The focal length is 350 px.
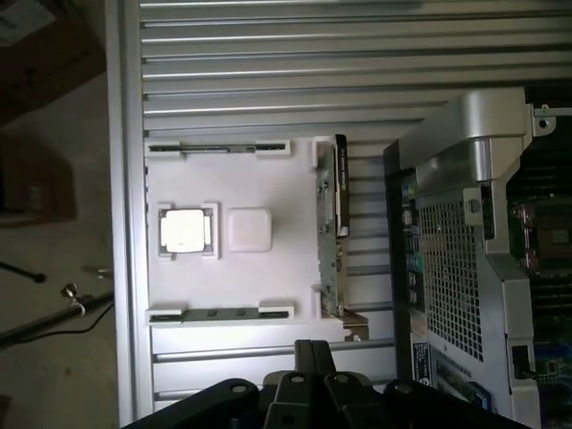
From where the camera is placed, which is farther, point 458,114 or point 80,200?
point 80,200

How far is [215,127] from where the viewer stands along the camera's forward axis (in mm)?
383

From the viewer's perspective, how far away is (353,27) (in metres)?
0.39

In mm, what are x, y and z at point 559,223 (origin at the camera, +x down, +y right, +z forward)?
(6, 290, 368)

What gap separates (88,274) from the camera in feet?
3.98

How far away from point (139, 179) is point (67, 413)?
48.63 inches

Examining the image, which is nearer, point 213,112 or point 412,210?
point 412,210

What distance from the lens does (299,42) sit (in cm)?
38.9

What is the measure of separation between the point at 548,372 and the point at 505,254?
233mm

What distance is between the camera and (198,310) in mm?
361

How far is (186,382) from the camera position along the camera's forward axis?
0.37m

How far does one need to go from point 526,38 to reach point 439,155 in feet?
0.82

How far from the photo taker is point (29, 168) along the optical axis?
1000mm

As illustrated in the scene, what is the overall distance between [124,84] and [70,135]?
105.0 cm

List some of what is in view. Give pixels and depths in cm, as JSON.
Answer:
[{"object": "smooth white bump", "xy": [248, 230], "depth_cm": 22.7}, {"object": "ram", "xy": [214, 315], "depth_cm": 35.1}, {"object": "ribbed metal bench", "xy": [268, 71], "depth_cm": 38.7}, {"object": "flat white tray", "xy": [232, 286], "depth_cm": 36.6}]

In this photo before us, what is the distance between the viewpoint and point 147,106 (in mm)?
382

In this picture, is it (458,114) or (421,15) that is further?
(421,15)

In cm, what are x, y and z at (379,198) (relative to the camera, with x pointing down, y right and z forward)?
(-2.2, 10.3, 38.4)
